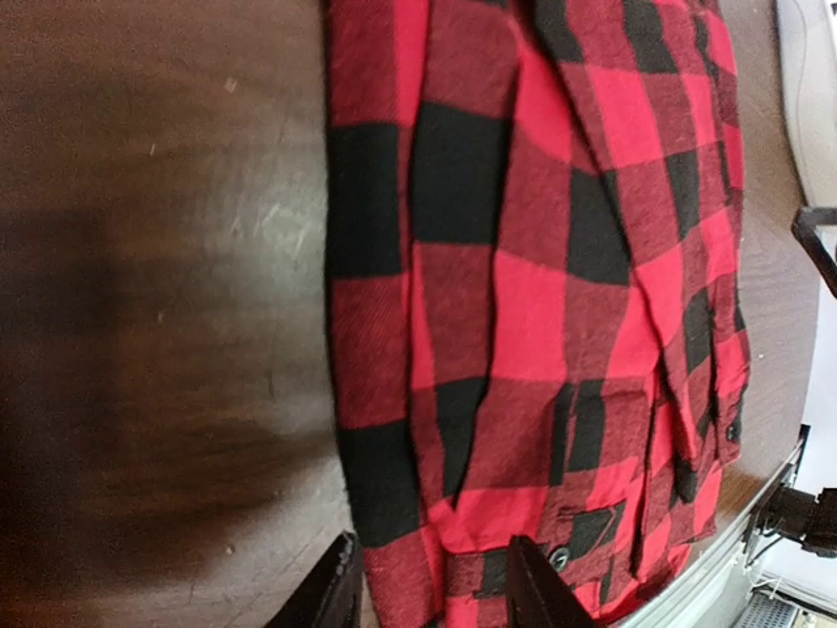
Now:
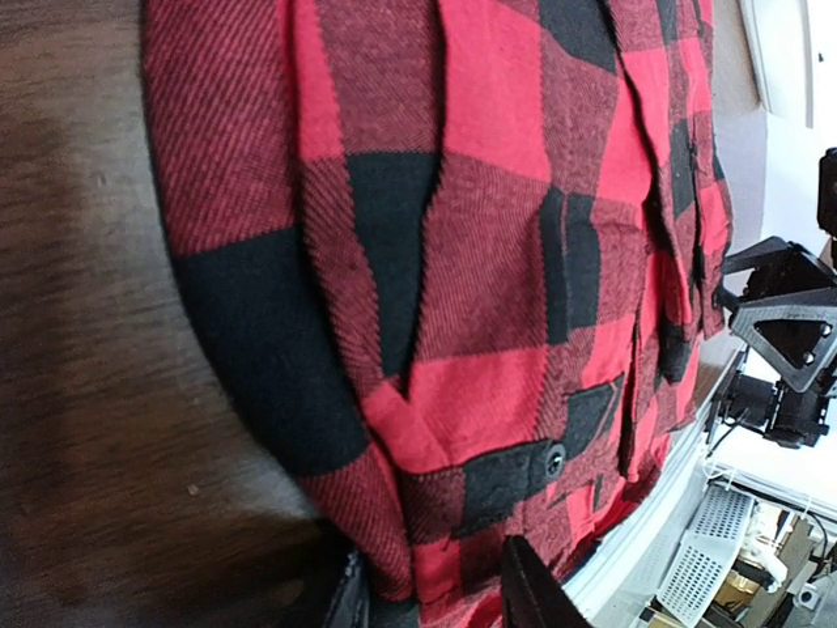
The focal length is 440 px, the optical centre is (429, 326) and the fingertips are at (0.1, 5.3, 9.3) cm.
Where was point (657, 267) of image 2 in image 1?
[668, 415]
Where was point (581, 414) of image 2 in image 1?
[583, 528]
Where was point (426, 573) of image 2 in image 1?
[454, 615]
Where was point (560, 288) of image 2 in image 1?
[560, 451]
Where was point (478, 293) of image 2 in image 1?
[506, 452]
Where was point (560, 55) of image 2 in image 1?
[581, 288]
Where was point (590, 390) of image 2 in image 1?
[592, 512]
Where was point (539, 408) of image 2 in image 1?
[539, 524]
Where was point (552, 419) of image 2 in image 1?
[548, 531]
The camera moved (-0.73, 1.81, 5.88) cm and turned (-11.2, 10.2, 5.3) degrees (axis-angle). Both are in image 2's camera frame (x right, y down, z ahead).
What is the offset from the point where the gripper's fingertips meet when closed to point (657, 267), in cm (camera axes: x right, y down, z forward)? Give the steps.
In image 1: (668, 415)
Lens distortion: too large to triangulate
Estimated depth ≈ 16.3 cm
Right of the camera ≈ 9.3 cm
Down from the camera ≈ -2.4 cm
Offset = (right, down, depth) - fingertips = (9.3, -2.4, 16.3) - (0.1, 5.3, 9.3) = (9.2, -7.7, 7.0) cm
Between the fingers? no
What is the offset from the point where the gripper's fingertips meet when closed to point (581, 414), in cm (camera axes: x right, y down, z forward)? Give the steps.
In image 1: (583, 528)
Lens distortion: too large to triangulate
Estimated depth ≈ 12.3 cm
Right of the camera ≈ 4.5 cm
Down from the camera ≈ 2.6 cm
Offset = (right, down, depth) - fingertips = (4.5, 2.6, 12.3) - (0.1, 5.3, 9.3) = (4.4, -2.7, 3.0) cm
Between the fingers? no
